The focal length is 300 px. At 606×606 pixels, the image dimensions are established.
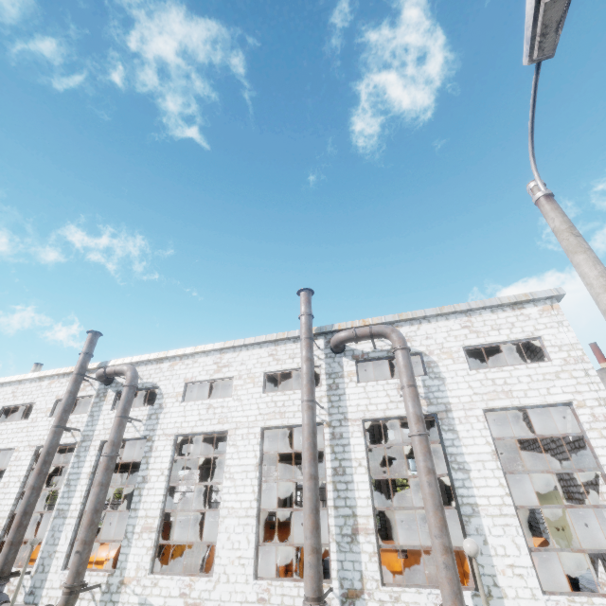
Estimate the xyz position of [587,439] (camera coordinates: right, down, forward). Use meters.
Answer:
(9.49, 4.57, 10.11)

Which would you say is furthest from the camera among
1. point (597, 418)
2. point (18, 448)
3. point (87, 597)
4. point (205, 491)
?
point (205, 491)

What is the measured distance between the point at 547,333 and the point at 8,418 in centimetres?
4030

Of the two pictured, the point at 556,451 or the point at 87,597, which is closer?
the point at 87,597

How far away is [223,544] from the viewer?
38.1 ft

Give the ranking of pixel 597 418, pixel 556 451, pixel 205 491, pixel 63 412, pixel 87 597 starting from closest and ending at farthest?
pixel 597 418, pixel 87 597, pixel 556 451, pixel 63 412, pixel 205 491

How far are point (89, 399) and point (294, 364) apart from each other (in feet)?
62.7

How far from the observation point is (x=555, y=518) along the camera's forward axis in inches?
720

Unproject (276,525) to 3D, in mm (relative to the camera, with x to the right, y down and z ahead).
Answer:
(-2100, 17352, 23578)

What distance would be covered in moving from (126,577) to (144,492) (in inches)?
112

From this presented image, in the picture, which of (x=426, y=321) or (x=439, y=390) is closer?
(x=439, y=390)

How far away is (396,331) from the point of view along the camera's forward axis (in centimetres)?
1258

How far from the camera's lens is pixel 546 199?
511 cm

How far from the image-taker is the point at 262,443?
1328 cm

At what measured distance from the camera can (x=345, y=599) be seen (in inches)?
386

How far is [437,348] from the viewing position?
42.4 feet

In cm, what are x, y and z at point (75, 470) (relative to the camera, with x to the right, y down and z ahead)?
(-1149, 843, 1529)

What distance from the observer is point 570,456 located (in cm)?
1305

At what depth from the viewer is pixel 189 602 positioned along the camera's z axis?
11.0 metres

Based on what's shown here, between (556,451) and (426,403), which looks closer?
(426,403)

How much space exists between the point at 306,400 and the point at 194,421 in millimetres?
6176

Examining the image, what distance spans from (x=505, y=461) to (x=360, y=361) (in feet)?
56.5

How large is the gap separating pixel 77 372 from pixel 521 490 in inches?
1119
